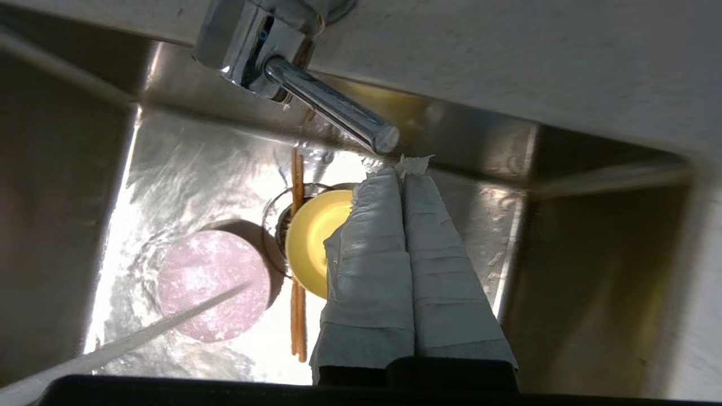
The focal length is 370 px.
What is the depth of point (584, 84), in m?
0.222
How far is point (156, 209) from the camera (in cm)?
44.0
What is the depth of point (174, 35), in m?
0.223
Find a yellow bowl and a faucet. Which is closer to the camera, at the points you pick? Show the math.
Yellow bowl: at (322, 215), depth: about 41.1 cm
Faucet: at (254, 45), depth: about 14.5 cm
Comparison: 14.5 < 41.1
Closer to the camera: faucet
